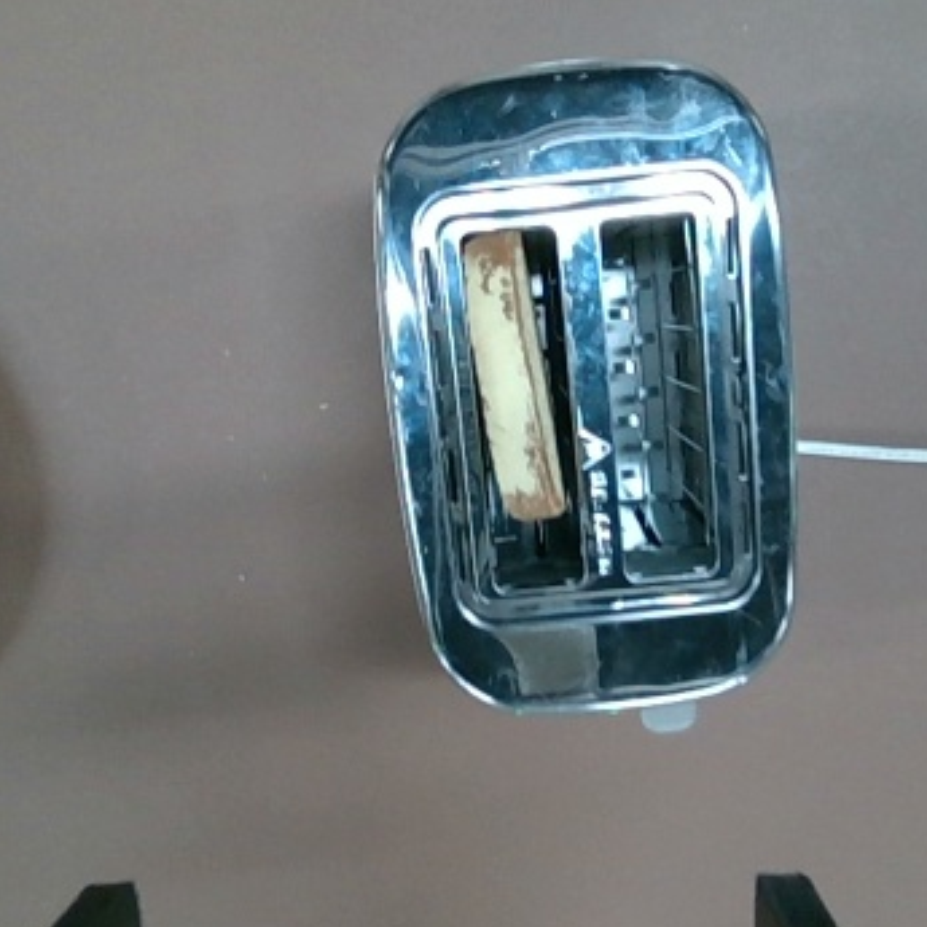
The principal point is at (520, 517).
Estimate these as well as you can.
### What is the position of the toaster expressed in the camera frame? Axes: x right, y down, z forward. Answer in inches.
1.0, -1.1, 15.7

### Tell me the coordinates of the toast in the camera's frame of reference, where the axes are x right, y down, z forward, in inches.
0.0, -1.6, 13.8

